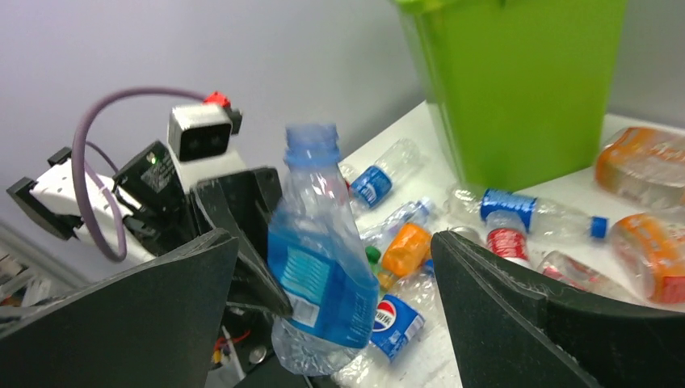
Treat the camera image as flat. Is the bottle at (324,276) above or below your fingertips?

below

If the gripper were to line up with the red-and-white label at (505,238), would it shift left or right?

right

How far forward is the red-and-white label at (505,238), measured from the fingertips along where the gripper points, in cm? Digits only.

17.8

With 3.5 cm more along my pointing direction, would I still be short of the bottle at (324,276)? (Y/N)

N

